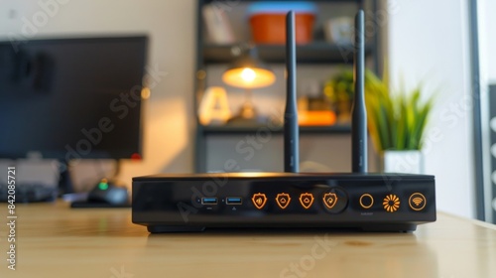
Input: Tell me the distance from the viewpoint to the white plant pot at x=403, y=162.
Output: 57.9 in
